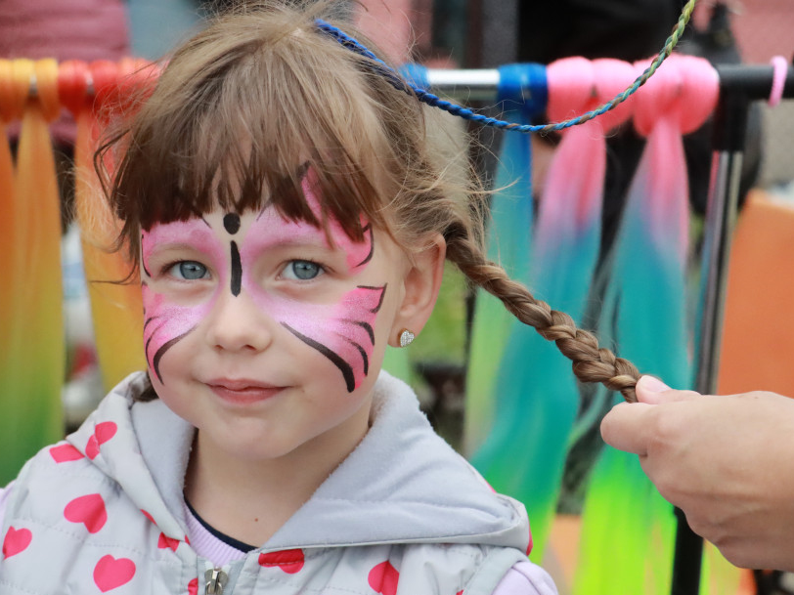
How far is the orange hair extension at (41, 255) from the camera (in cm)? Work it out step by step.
Opposite edges: (41, 61), (38, 447)
Physical size ≈ 18.7 cm
Size in pixels = √((41 - 38)² + (447 - 61)²) = 386 px
Focal length ≈ 2260 px
Depth = focal length × physical size / size in pixels = 2260 × 18.7 / 386 = 109.5 cm
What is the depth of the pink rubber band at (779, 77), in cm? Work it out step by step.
Opposite edges: (779, 55), (776, 105)
Physical size ≈ 2.3 cm
Size in pixels = √((779 - 776)² + (105 - 55)²) = 50 px
Depth = focal length × physical size / size in pixels = 2260 × 2.3 / 50 = 104.0 cm
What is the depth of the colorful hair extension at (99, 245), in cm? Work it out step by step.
Opposite edges: (107, 62), (107, 390)
Physical size ≈ 15.9 cm
Size in pixels = 390 - 62 = 328 px
Depth = focal length × physical size / size in pixels = 2260 × 15.9 / 328 = 109.6 cm
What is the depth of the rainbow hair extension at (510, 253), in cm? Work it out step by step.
Opposite edges: (515, 64), (473, 454)
Physical size ≈ 18.9 cm
Size in pixels = √((515 - 473)² + (454 - 64)²) = 392 px
Depth = focal length × physical size / size in pixels = 2260 × 18.9 / 392 = 109.0 cm
